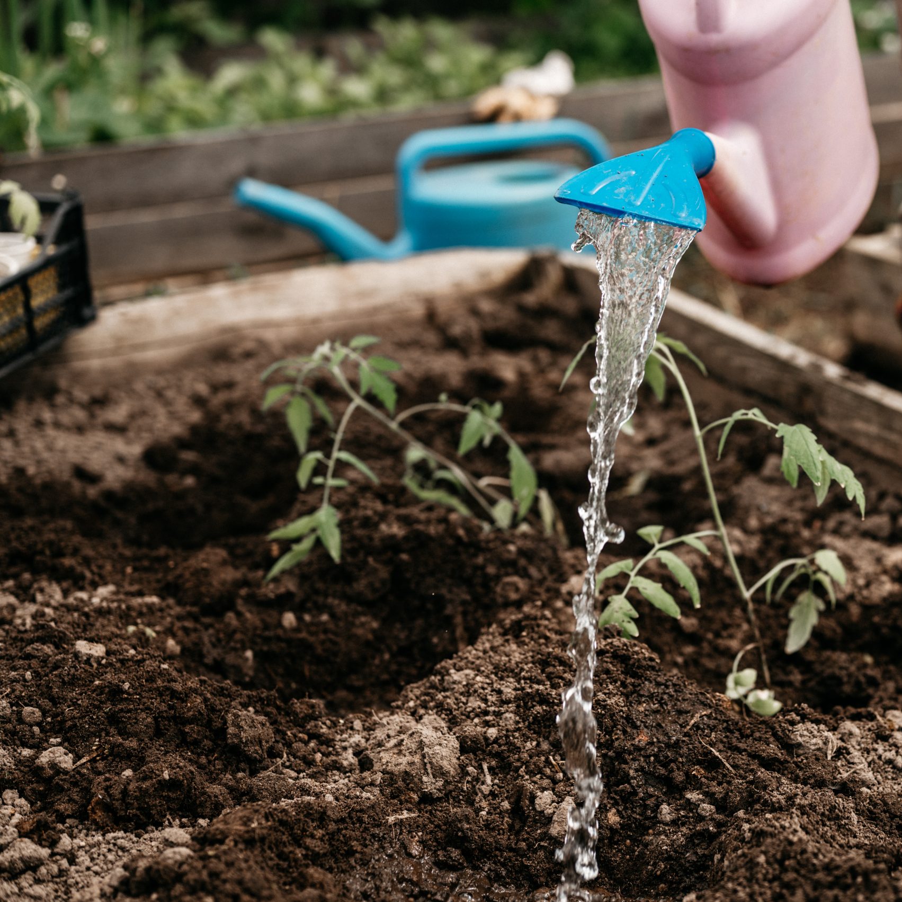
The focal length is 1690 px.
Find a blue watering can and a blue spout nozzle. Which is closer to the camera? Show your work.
Blue watering can: at (453, 193), depth ≈ 220.6 cm
Blue spout nozzle: at (650, 182), depth ≈ 116.7 cm
Depths: 116.7 < 220.6
Answer: blue spout nozzle
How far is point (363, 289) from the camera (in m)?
1.92
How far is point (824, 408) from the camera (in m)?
1.67
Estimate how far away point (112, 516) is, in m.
1.58
